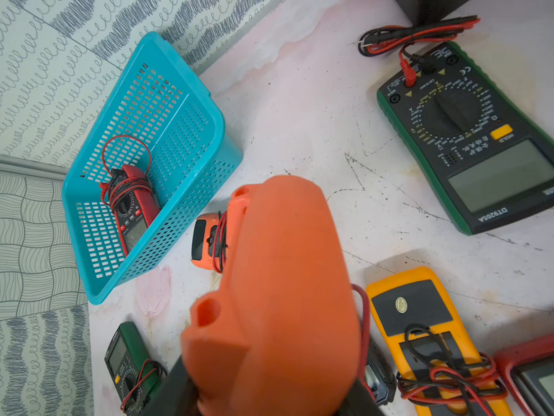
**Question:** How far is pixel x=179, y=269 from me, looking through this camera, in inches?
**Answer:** approx. 16.2 in

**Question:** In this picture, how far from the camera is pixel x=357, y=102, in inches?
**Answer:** approx. 12.0 in

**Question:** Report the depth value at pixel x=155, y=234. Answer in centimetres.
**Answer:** approx. 30.4 cm

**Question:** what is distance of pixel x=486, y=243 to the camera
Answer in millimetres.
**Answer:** approx. 241 mm

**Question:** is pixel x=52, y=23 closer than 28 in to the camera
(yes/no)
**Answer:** yes

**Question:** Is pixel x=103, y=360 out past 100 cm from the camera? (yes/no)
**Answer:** no

